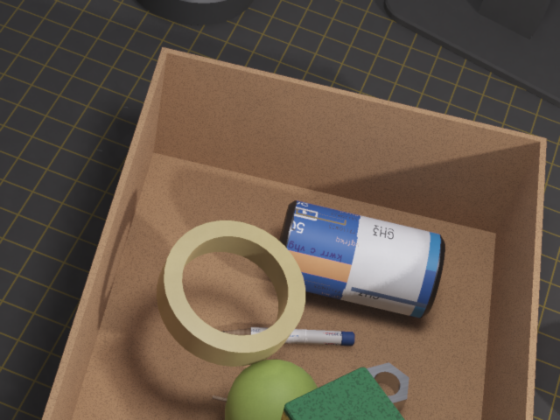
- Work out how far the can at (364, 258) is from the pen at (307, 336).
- Approximately 2.9 in.
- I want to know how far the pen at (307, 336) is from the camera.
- Approximately 38.7 in.
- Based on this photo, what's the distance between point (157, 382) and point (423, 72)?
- Approximately 16.3 in.
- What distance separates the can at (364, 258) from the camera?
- Approximately 38.3 in.
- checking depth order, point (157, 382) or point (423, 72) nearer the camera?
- Point (157, 382).
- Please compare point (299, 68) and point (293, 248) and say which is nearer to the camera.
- Point (293, 248).
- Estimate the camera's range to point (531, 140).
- Approximately 39.3 in.
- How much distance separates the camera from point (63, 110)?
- Approximately 43.2 in.
